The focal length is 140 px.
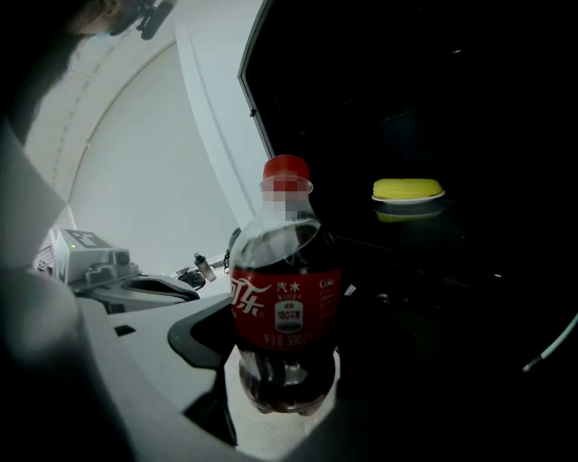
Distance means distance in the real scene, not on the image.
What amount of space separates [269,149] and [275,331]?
0.834ft

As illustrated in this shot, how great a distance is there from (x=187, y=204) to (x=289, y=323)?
1.103 m

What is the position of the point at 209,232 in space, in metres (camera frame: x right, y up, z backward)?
(-0.595, -0.015, -0.931)

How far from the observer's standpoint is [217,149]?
0.556m

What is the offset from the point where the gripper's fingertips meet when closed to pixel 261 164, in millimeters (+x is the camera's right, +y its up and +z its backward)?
(-119, 353, -476)

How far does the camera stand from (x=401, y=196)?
0.238 metres

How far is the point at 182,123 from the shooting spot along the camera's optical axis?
65.2cm

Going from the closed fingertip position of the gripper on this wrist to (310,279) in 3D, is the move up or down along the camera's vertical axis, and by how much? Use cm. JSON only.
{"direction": "up", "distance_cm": 2.6}

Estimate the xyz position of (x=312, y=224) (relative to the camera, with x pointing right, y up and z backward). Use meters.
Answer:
(0.016, 0.004, -0.089)

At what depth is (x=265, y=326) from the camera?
0.222ft

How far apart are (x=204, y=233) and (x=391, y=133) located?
3.789ft

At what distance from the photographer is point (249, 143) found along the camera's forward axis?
54.8 centimetres

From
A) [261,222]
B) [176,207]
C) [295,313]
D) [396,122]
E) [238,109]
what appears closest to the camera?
[295,313]

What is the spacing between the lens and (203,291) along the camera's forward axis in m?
0.907

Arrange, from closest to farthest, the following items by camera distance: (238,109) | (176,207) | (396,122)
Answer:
(396,122) < (238,109) < (176,207)

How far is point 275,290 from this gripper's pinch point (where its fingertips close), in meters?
0.044

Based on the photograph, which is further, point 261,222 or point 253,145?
point 253,145

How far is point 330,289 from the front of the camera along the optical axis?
7.8 centimetres

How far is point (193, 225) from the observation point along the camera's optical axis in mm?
908

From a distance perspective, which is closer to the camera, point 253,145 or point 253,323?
point 253,323

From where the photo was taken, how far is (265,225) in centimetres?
9.0

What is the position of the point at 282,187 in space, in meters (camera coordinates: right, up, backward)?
(-0.005, 0.031, -0.096)

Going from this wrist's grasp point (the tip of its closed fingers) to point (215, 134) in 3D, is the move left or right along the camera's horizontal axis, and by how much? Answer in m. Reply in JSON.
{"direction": "left", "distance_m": 0.346}

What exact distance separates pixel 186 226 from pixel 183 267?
1.407 feet

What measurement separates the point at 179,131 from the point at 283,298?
1211 mm

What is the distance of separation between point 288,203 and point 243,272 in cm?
5.4

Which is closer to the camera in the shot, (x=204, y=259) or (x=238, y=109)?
(x=238, y=109)
